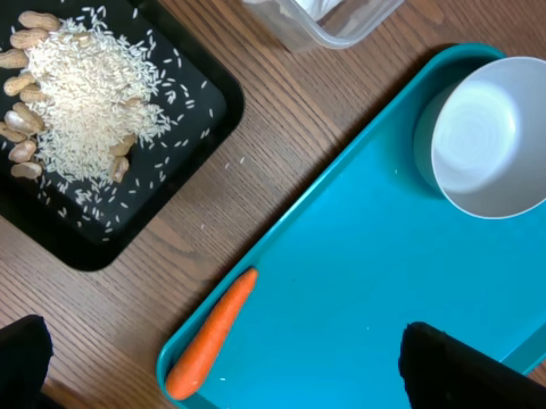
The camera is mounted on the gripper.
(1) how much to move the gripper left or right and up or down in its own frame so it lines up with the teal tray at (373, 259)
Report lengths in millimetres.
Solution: It's 137 mm right and 123 mm down in the gripper's frame.
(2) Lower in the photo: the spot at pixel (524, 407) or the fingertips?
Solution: The spot at pixel (524, 407) is lower in the photo.
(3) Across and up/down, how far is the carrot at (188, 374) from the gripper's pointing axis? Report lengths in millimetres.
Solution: The in-plane displacement from the gripper axis to the carrot at (188, 374) amounts to 33 mm left and 203 mm down.
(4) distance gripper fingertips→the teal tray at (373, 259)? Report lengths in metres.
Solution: I'd put it at 0.28 m.
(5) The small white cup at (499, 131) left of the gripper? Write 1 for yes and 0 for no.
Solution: 0
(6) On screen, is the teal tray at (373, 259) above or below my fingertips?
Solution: The teal tray at (373, 259) appears above the fingertips in the 2D image.
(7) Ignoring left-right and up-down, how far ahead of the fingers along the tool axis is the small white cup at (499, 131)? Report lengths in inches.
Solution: Looks like 10 in.
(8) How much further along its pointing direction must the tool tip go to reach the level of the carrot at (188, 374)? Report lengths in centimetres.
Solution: 15 cm more.
